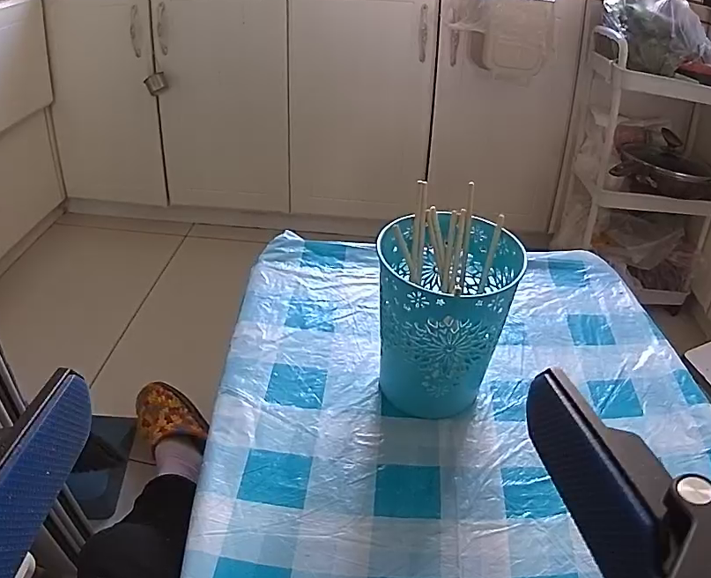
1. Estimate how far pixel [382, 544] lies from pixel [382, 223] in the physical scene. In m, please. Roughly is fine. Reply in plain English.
The distance from pixel [382, 223] to pixel [382, 544] is 1.19m.
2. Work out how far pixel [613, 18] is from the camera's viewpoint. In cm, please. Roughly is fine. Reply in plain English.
In this image, the depth of pixel [613, 18] is roughly 98cm.
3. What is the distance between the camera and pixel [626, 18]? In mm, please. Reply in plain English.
Looking through the camera, pixel [626, 18] is about 942mm away.
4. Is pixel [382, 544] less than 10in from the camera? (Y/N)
N
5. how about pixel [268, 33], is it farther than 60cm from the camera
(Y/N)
Y
